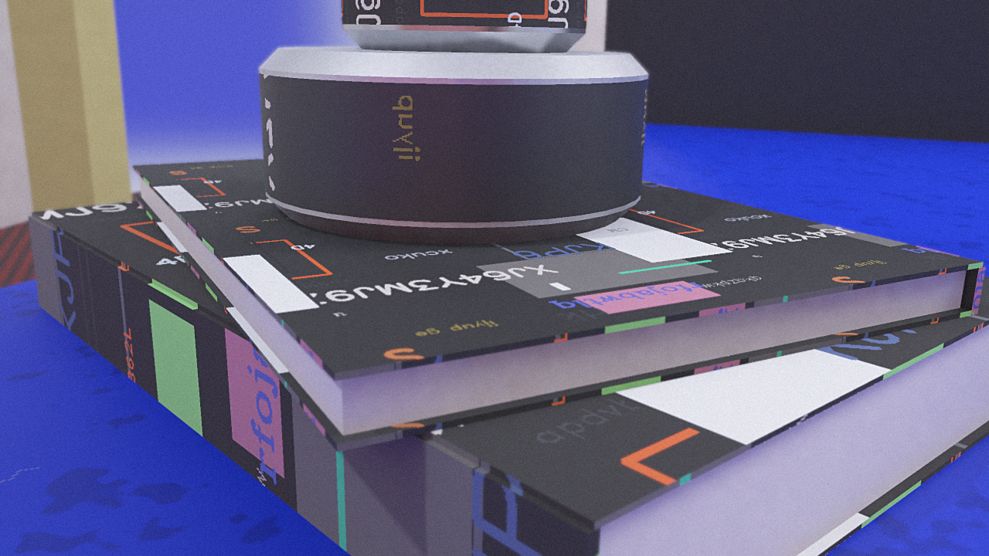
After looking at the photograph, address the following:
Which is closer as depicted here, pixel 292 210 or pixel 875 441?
pixel 875 441

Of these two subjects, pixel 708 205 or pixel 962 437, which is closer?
pixel 962 437

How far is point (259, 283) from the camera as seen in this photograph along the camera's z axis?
0.455ft

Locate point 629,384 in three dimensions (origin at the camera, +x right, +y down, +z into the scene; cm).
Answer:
(1.9, 1.5, 12.6)

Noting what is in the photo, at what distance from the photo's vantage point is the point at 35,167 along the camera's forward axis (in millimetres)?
2189

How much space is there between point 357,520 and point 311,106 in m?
0.08

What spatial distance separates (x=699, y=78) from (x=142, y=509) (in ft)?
2.26

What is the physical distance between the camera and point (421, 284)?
140mm

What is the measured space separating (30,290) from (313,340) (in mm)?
185

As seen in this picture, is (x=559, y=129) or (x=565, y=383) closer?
(x=565, y=383)

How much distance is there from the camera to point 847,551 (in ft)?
0.44

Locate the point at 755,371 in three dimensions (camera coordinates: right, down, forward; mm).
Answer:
(40, 14, 134)

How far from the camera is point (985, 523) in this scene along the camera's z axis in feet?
0.47

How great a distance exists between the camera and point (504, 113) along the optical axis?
158 mm

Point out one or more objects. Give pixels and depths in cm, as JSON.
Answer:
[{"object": "can", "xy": [452, 142], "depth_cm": 15.8}]

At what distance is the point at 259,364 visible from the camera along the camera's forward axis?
0.14 m

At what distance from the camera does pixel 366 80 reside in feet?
0.52

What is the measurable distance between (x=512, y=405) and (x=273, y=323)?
1.59 inches
